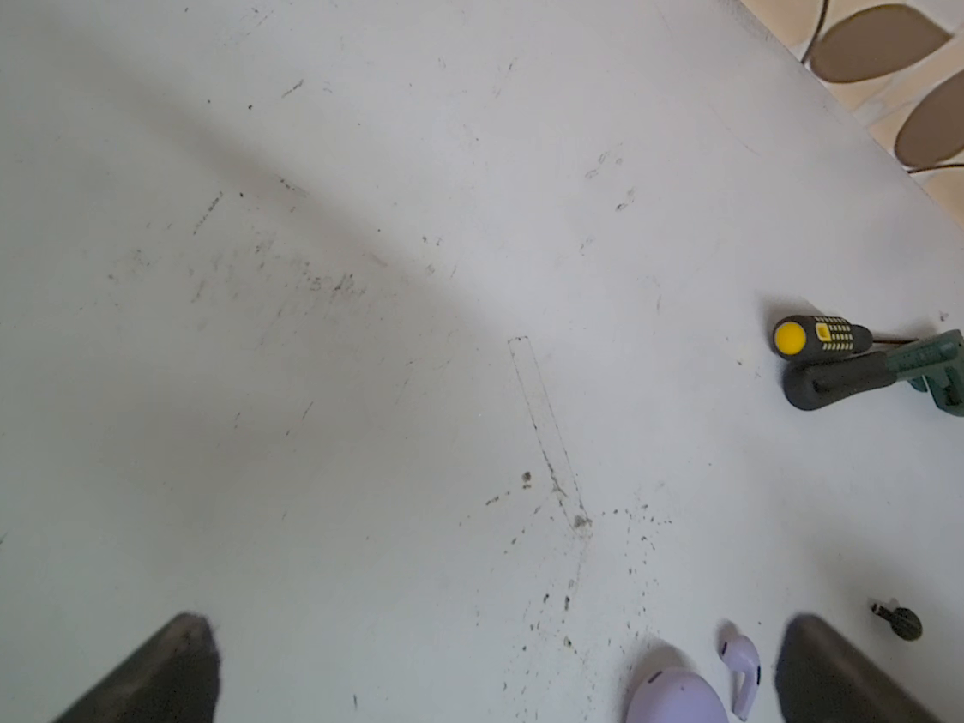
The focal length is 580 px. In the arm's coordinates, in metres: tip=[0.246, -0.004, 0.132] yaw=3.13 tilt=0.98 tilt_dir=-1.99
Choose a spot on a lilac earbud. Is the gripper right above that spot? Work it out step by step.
Lilac earbud: pixel (738, 653)
Spot straight below the gripper: (305, 619)
Offset right in the image ≈ 0.198 m
Offset up in the image ≈ -0.020 m
Image right, in the arm's axes = (cos(yaw), sin(yaw)) = (cos(3.13), sin(3.13)) = (-1.000, 0.012)
Image up, in the arm's axes = (-sin(yaw), cos(yaw)) = (-0.012, -1.000)
Move = offset right * image right + offset up * image up = 0.198 * (-1.000, 0.012) + (-0.020) * (-0.012, -1.000) = (-0.198, 0.022) m
Goal = tip + move = (0.246, -0.004) + (-0.198, 0.022) = (0.048, 0.018) m
Length of the move = sqrt((-0.198)^2 + 0.022^2) = 0.199 m
Lined up (within 0.02 m)? 0.199 >= 0.02, so no
